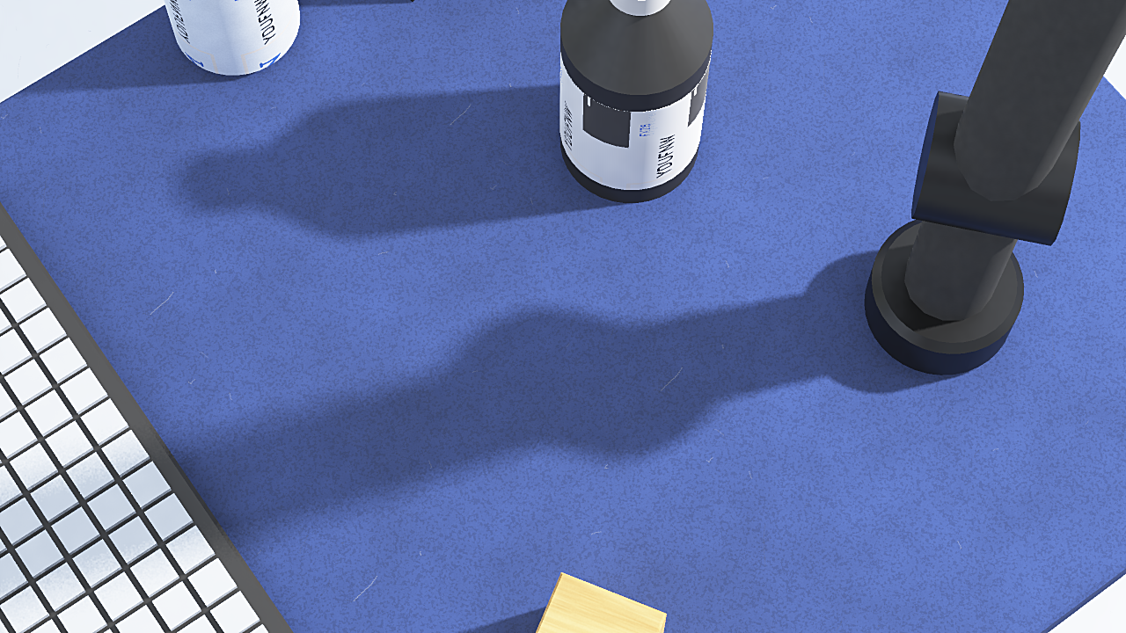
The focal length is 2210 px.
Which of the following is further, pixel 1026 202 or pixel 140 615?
pixel 140 615

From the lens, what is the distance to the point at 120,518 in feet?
3.312

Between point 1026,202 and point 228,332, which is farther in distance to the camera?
point 228,332

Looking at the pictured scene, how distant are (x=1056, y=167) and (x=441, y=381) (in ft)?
1.035

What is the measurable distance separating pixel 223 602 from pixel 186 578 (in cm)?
2.2

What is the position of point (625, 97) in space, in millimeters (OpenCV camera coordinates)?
(28, -99, 992)

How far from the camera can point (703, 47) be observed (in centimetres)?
99.5

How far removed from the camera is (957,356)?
1031mm

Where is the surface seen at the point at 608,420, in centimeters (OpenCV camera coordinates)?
(2.2, 4.9, 104.7)

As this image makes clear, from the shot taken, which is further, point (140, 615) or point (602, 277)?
point (602, 277)

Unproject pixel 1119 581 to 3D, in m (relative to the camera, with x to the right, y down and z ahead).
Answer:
(0.495, 0.236, 1.961)

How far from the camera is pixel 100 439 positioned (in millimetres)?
1025

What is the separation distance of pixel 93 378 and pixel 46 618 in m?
0.116

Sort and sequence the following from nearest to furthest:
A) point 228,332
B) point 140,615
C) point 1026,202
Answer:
1. point 1026,202
2. point 140,615
3. point 228,332

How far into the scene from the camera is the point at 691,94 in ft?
3.319

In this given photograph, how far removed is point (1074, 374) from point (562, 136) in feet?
0.894

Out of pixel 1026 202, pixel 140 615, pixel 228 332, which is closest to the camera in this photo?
pixel 1026 202

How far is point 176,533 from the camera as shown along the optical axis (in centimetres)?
101.0

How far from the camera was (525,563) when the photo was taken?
3.344 ft

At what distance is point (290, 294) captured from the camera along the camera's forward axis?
1072 millimetres

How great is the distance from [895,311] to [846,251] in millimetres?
61

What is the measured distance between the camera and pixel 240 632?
3.249 ft

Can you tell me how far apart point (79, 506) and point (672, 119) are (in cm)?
32.7
